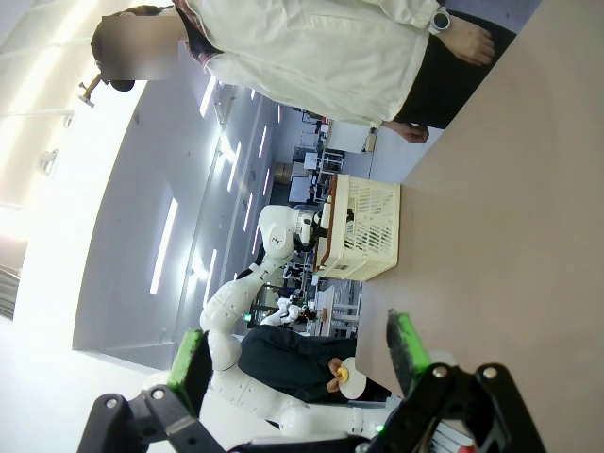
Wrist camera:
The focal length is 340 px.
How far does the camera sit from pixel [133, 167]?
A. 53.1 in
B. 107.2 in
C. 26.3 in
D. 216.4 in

B

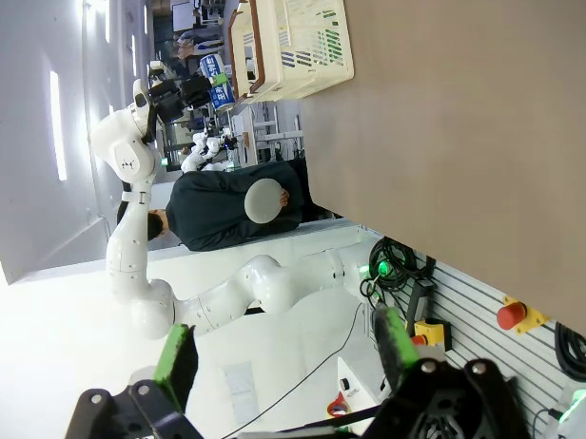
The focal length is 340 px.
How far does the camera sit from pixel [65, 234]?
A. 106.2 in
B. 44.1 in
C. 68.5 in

A

